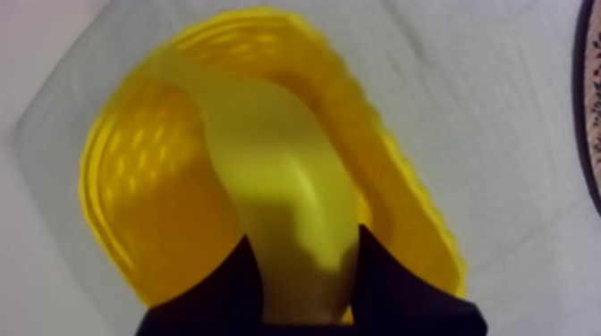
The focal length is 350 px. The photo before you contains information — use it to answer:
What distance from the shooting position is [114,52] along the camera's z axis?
302mm

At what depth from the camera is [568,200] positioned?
0.25 metres

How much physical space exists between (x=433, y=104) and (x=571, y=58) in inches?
5.54

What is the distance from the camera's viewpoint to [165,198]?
268 millimetres

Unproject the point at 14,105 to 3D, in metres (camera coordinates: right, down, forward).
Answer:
(-0.369, -0.083, 0.328)

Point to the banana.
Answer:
(286, 197)

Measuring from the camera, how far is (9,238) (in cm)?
32.5

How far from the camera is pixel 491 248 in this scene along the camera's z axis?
0.894 ft

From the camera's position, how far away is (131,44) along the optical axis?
11.66 inches

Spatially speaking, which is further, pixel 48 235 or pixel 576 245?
pixel 48 235

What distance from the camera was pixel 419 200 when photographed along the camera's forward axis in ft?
0.50

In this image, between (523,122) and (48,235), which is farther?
(48,235)

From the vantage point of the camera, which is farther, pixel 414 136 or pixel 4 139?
pixel 4 139

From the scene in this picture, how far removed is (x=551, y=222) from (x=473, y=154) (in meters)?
0.11

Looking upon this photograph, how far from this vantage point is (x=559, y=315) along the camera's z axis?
26.9cm

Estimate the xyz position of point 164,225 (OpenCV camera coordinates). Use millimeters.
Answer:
(-108, 44, 258)

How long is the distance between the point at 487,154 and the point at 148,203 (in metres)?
0.28

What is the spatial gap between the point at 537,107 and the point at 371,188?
0.16 metres
